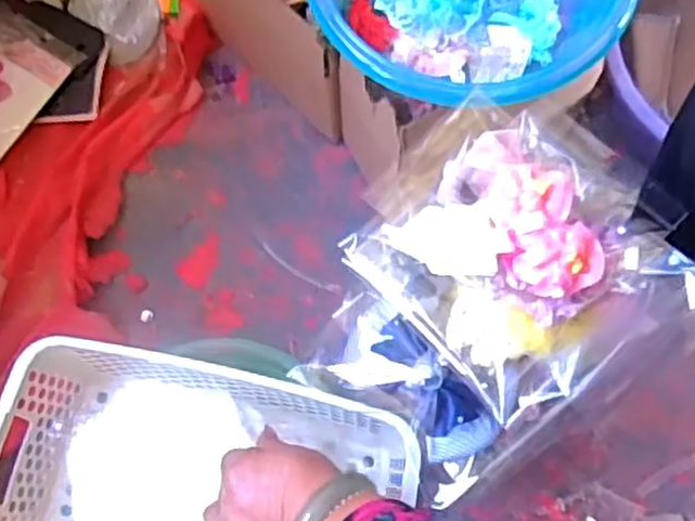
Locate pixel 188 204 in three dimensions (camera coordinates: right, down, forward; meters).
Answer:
(-0.157, -0.056, 0.776)

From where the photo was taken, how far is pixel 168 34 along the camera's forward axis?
0.803m

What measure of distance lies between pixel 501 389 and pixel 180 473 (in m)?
0.302

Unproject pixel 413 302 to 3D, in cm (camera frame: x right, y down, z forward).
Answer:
(4.1, 2.6, 48.5)

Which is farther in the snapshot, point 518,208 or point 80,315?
point 80,315

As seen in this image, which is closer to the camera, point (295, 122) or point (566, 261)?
point (566, 261)

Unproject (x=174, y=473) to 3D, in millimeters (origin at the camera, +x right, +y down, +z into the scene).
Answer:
(-142, 175, 642)

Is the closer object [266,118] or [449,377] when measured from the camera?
[449,377]

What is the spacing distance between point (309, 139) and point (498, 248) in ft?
1.247

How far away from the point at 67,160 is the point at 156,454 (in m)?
0.311

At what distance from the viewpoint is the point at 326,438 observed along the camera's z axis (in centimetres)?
62.1

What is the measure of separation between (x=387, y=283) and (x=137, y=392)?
275 mm

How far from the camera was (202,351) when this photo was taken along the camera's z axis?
0.650m

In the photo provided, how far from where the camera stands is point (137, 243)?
0.766 m

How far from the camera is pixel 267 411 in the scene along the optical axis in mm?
616

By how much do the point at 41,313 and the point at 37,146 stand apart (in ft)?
0.568

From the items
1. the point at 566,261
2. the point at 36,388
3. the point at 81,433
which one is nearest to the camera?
the point at 566,261

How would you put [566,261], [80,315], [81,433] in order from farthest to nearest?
1. [80,315]
2. [81,433]
3. [566,261]

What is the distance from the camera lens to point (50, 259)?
749 mm

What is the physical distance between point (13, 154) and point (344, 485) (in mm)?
514

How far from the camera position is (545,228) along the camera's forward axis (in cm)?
43.4

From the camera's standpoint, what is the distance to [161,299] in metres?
0.744

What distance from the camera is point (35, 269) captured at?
2.453ft
